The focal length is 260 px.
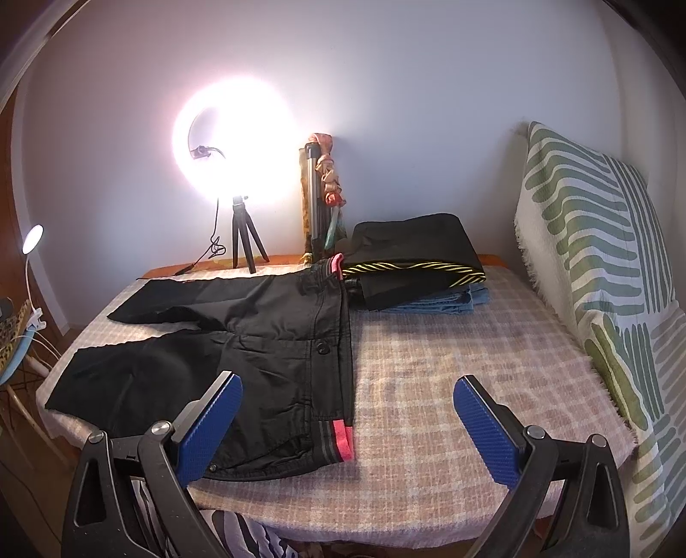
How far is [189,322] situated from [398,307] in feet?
1.376

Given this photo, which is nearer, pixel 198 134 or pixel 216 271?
pixel 198 134

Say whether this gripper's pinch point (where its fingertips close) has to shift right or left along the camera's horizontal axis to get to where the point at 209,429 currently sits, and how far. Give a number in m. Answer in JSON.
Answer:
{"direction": "left", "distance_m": 0.048}

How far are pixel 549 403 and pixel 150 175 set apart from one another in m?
1.112

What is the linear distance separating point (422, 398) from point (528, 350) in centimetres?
22.7

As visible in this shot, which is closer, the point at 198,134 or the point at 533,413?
the point at 533,413

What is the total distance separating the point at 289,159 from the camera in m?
0.596

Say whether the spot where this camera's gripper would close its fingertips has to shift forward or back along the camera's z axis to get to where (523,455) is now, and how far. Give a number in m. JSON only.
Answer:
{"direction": "back", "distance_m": 0.074}

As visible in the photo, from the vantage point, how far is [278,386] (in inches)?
13.30

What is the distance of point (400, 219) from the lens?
2.223ft

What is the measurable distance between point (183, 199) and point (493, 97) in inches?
36.55

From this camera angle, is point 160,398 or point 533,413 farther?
point 160,398

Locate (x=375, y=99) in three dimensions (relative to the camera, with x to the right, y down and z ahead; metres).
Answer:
(0.076, -0.479, 0.507)

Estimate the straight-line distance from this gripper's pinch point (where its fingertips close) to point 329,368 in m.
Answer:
0.247

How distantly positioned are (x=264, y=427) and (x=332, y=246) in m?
0.471

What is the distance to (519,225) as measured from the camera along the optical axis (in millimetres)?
561

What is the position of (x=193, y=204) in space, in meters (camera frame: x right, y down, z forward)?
(-0.448, -0.275, 0.659)

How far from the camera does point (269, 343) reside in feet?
1.340

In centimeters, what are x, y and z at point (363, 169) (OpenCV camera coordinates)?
(4.9, -32.3, 61.1)

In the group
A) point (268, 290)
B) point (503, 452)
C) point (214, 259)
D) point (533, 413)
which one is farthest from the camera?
point (214, 259)

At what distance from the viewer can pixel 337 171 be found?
2.021 feet

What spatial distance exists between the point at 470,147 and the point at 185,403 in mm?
817

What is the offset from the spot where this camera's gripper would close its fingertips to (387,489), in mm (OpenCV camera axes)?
(44, 166, 94)

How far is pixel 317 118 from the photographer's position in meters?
0.538

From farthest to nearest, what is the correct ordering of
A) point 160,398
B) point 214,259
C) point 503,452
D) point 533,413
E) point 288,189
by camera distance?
point 214,259 > point 288,189 > point 160,398 > point 533,413 > point 503,452

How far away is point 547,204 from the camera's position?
47.2cm

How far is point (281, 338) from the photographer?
42.4 centimetres
